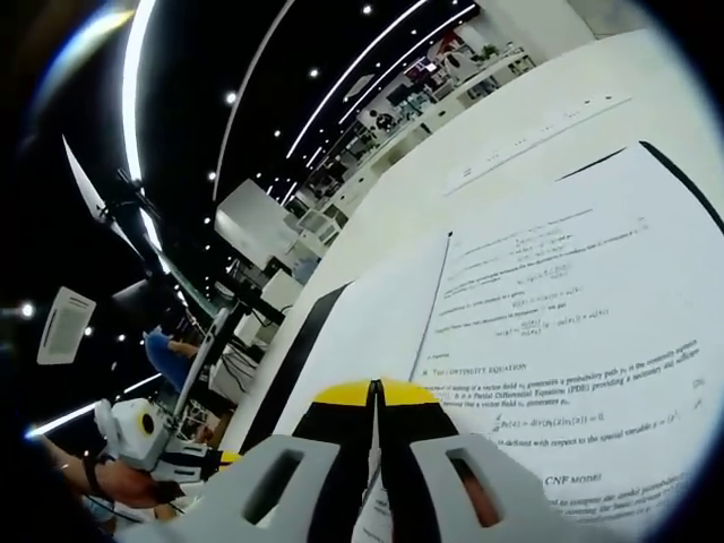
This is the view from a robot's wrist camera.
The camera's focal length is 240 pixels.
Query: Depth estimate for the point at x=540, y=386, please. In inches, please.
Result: Approx. 2.6 inches
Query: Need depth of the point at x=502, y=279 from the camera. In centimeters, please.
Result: Approx. 11.9 centimeters
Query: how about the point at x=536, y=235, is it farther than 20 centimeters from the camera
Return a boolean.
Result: False
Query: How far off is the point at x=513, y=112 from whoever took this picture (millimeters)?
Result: Approx. 287 millimeters
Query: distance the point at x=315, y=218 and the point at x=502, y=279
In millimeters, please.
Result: Approx. 3259 millimeters
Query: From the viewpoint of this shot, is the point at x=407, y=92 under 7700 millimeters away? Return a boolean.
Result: True
